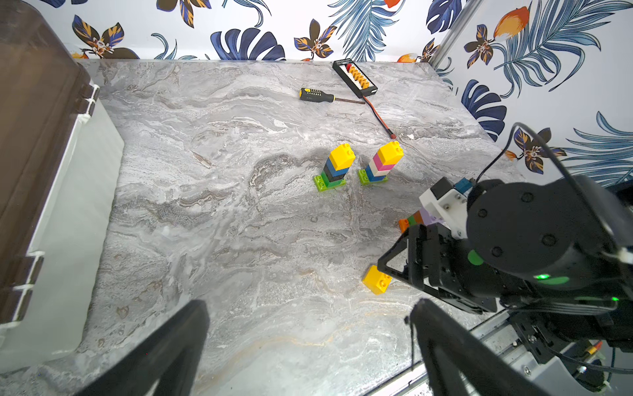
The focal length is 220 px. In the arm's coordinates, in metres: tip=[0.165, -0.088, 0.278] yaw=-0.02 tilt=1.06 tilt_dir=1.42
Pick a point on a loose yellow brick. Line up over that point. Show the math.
Loose yellow brick: pixel (376, 279)
Where the gripper would land: (269, 332)
Offset right in the image ≈ 0.164 m
Offset up in the image ≈ 0.069 m
Image right, in the arm's axes = (cos(yaw), sin(yaw)) = (cos(-0.02), sin(-0.02)) = (1.000, -0.020)
Image up, in the arm's axes = (-sin(yaw), cos(yaw)) = (0.020, 1.000)
Move = offset right × image right + offset up × image up = 0.164 × (1.000, -0.020) + 0.069 × (0.020, 1.000) = (0.165, 0.066) m
Goal = tip + move = (0.165, -0.088) + (0.165, 0.066) = (0.330, -0.022) m
Distance to move = √(0.165² + 0.066²) = 0.178 m
Lined up already (within 0.02 m)? 0.178 ≥ 0.02, so no
